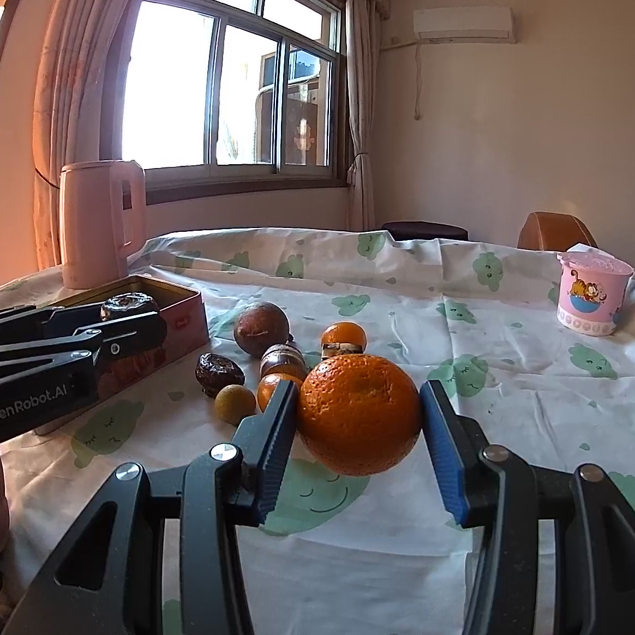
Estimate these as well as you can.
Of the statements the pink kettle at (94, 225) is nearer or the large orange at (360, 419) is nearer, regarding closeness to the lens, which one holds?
the large orange is nearer
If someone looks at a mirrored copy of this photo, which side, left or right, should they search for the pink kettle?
right
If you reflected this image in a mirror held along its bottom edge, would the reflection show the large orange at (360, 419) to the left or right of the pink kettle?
right
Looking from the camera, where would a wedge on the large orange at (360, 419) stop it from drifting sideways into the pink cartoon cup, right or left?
right
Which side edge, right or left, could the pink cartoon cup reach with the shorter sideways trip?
right
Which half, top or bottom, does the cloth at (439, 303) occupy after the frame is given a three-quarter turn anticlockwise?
bottom
